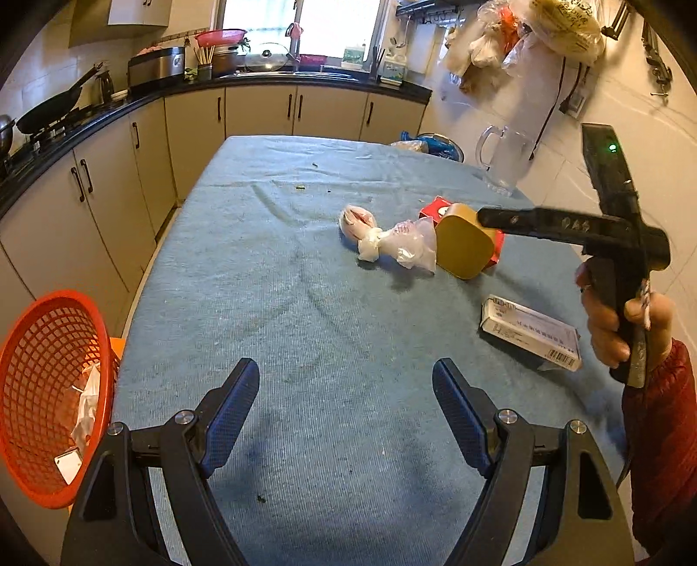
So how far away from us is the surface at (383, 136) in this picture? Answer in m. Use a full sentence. The surface at (383, 136) sits 1.312 metres from the camera.
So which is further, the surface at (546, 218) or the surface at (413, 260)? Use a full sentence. Comparing how far the surface at (546, 218) and the surface at (413, 260) are from the camera, the farther is the surface at (413, 260).
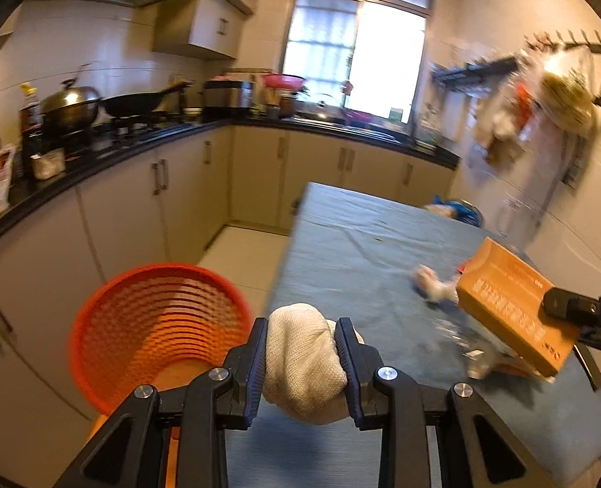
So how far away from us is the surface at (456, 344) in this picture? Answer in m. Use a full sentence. The surface at (456, 344) sits 0.256 metres from the camera.
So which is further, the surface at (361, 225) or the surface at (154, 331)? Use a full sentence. Comparing how far the surface at (361, 225) and the surface at (154, 331) are from the camera, the farther is the surface at (361, 225).
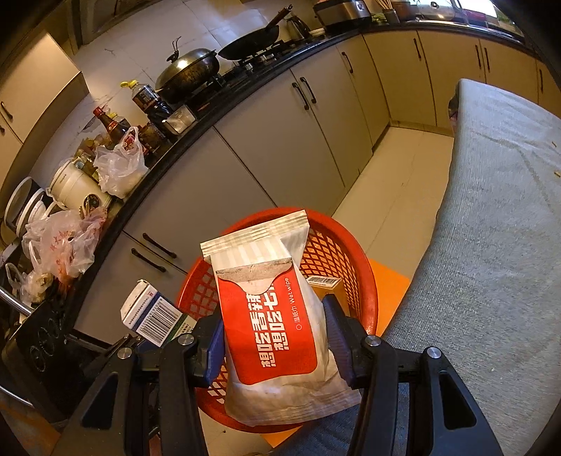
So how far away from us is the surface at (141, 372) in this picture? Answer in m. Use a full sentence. The surface at (141, 372) sits 0.059 metres from the camera.
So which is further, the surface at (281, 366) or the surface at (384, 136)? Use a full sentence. Comparing how far the surface at (281, 366) and the surface at (384, 136) are from the camera, the farther is the surface at (384, 136).
